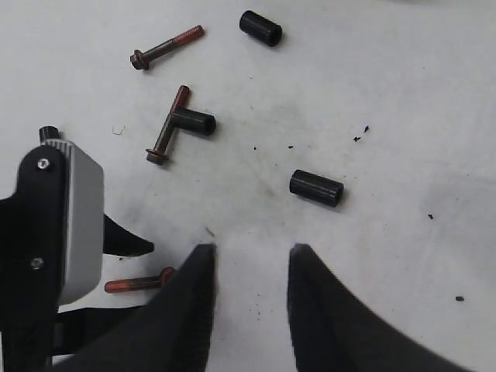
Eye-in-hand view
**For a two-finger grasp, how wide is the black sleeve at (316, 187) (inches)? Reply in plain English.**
The width of the black sleeve at (316, 187) is 0.7 inches.

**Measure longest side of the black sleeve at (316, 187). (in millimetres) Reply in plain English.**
Based on the photo, the length of the black sleeve at (316, 187) is estimated at 38 millimetres.

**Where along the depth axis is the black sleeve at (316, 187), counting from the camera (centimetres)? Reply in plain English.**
In this image, the depth of the black sleeve at (316, 187) is roughly 26.0 centimetres.

